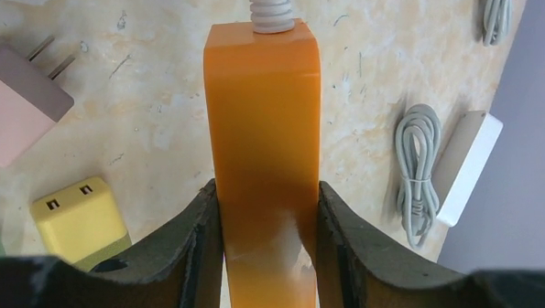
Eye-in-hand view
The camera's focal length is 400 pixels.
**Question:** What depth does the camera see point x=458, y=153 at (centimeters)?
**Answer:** about 52.2 cm

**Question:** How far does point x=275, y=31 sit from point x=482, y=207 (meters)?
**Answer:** about 0.697 m

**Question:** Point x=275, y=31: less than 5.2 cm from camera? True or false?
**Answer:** false

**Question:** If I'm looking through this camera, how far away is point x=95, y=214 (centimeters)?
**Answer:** about 21.5 cm

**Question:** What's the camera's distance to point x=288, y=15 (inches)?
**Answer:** about 4.4 in

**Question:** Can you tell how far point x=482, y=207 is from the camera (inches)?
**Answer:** about 27.2 in

